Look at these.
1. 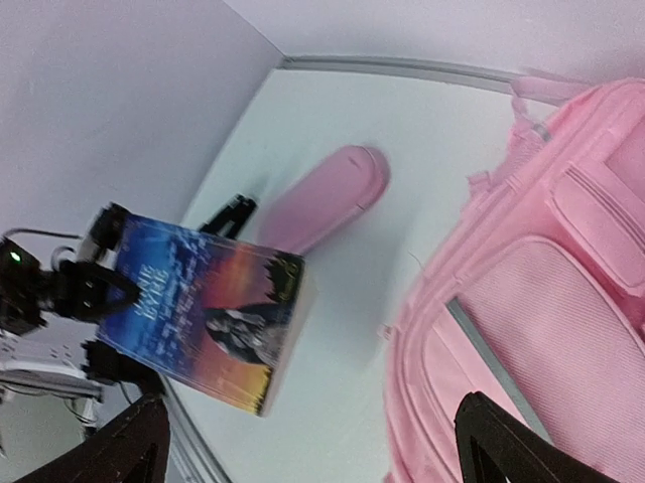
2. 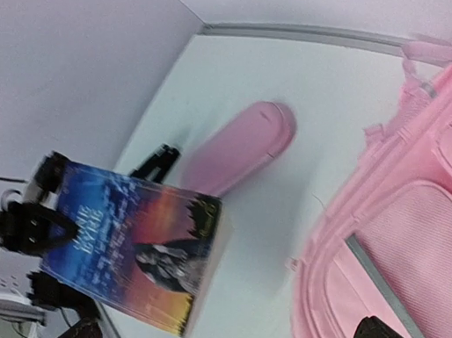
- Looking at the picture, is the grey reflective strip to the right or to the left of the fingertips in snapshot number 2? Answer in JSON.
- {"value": "right"}
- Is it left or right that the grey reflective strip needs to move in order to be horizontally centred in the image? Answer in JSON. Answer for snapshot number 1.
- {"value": "left"}
